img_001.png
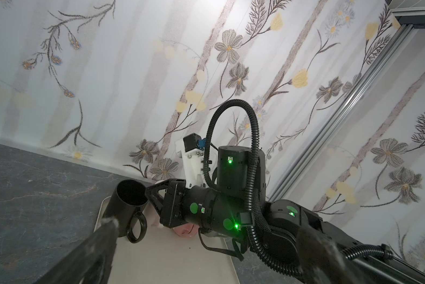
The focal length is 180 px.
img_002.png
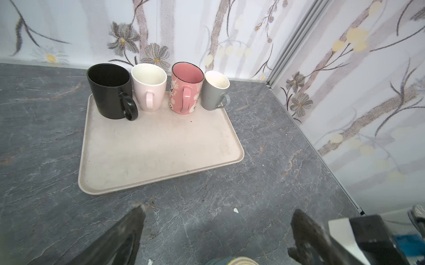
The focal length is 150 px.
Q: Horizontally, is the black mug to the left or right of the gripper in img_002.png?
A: left
